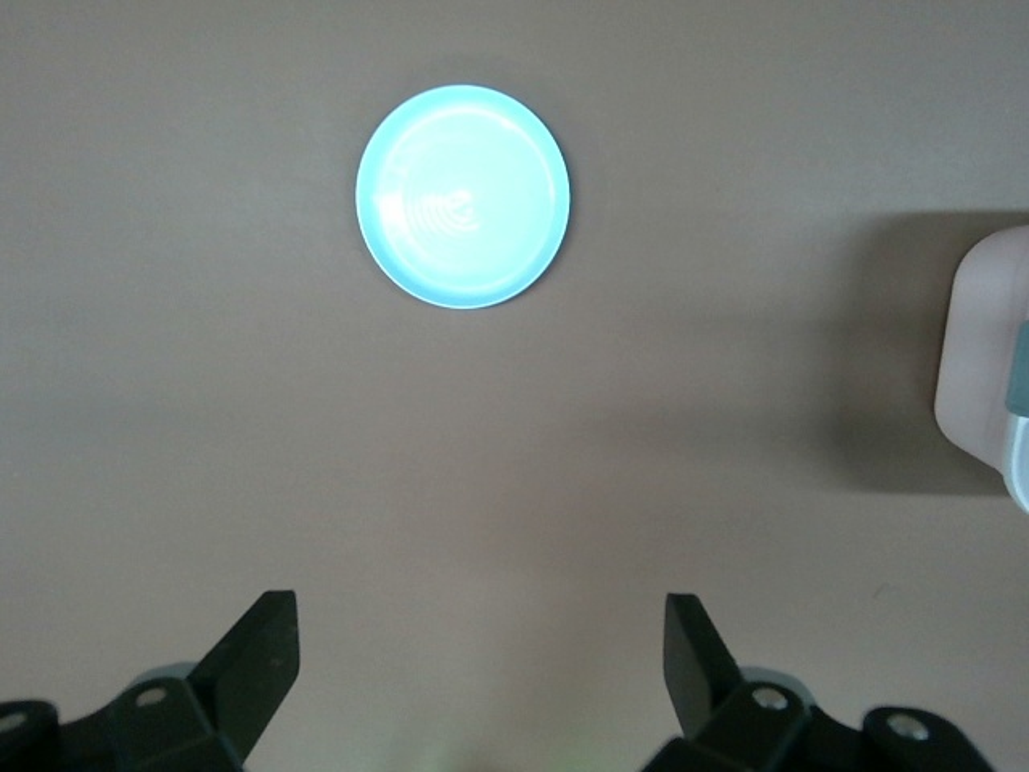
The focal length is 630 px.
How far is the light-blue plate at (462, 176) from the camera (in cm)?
53.3
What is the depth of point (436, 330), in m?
0.579
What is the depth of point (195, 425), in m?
0.611
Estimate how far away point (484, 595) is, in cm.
63.6
